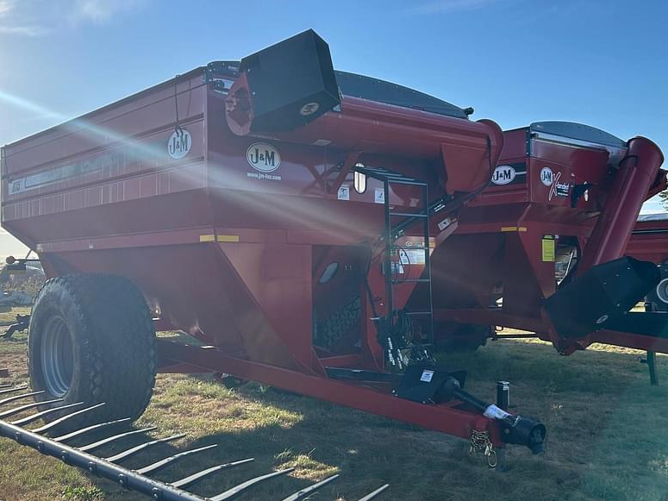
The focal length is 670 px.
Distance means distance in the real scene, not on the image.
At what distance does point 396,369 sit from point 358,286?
79 cm

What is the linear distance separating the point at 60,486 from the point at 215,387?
114 inches

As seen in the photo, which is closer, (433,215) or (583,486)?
(583,486)

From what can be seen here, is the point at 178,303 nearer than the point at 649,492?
No

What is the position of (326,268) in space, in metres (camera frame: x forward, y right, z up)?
(4.79, -0.06, -0.13)

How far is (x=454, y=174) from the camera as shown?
4697 millimetres

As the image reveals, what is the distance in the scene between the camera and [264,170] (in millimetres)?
4044

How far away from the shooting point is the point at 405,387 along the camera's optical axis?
144 inches

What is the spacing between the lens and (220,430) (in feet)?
16.0

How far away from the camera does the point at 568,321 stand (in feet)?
17.6

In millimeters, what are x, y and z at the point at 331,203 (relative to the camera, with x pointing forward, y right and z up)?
(4420, -19, 304)

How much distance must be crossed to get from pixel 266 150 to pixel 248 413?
7.84 ft

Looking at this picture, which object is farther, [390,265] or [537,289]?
[537,289]

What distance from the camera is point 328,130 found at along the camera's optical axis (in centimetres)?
399

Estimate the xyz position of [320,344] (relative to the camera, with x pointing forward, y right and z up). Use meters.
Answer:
(5.18, -0.11, -0.72)

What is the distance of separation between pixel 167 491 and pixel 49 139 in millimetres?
4229

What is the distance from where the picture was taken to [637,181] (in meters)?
6.38

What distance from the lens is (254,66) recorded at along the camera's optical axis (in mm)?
3686

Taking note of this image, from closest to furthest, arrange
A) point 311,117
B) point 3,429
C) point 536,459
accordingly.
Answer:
point 3,429 → point 311,117 → point 536,459

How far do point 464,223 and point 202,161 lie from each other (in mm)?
3278

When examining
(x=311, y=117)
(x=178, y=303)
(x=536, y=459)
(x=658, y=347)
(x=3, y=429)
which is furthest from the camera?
(x=658, y=347)

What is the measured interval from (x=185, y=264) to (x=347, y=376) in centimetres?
131

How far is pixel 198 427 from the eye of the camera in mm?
4966
